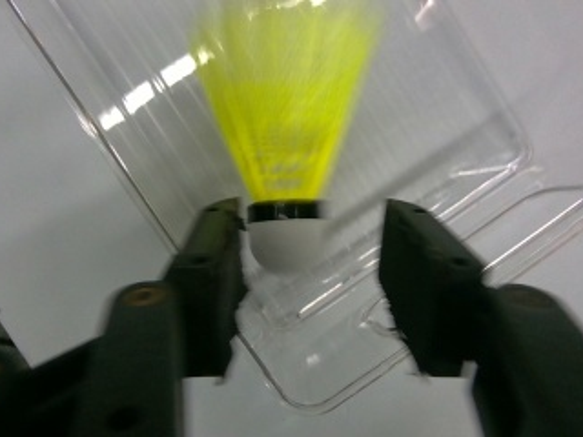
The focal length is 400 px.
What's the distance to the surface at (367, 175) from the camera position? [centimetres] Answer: Roughly 18.7cm
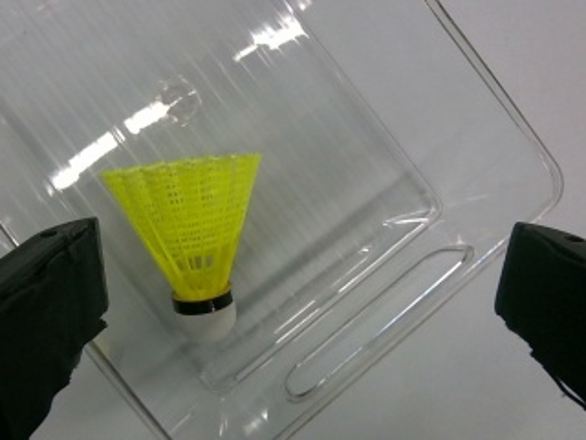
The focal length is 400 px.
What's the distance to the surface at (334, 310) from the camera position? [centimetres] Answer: Roughly 20.5cm
